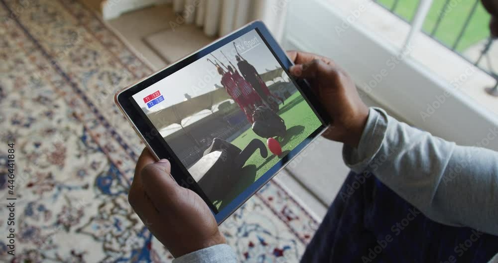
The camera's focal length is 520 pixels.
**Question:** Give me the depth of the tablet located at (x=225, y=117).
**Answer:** 67.5 centimeters

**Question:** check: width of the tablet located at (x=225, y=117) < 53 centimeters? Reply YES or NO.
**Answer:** YES

